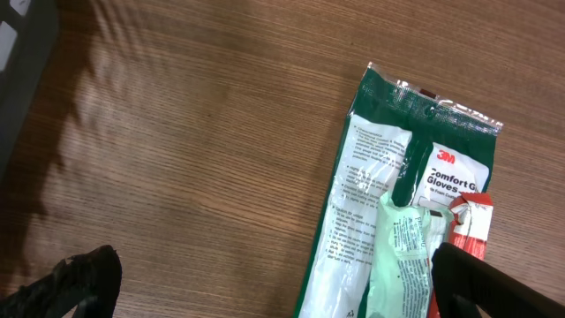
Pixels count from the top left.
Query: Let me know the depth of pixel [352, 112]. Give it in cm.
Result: Approx. 23.6 centimetres.
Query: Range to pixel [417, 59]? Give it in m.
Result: Approx. 0.267 metres.
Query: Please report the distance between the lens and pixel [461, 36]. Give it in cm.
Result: Approx. 27.8 centimetres.
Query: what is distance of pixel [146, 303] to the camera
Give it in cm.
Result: Approx. 20.6 centimetres.
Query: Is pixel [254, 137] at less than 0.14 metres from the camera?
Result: No.
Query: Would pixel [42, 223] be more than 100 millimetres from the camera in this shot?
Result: Yes.
